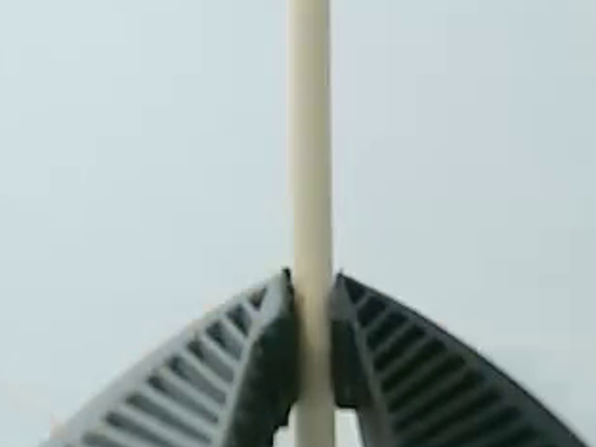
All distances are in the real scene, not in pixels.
The distance separating the spot at pixel (148, 256) and the spot at pixel (532, 266) is roughly 21.8 centimeters.
Measured point to point, the spot at pixel (92, 159) and the spot at pixel (125, 170) are 2.0 centimeters apart.
The depth of the spot at pixel (532, 266) is 48.9 centimeters.
The spot at pixel (148, 256) lies at roughly 50.0 centimeters from the camera.
